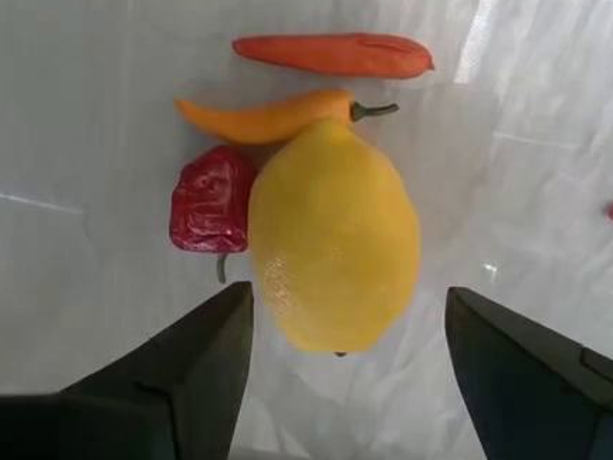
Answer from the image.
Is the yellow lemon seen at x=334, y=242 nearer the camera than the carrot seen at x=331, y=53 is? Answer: Yes.
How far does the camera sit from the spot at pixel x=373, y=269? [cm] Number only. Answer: 11.0
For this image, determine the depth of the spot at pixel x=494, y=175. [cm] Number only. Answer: 14.9
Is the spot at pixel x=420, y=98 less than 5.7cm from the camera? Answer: No.
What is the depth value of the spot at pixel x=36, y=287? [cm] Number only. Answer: 17.3
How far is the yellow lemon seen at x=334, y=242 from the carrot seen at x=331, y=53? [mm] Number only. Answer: 56
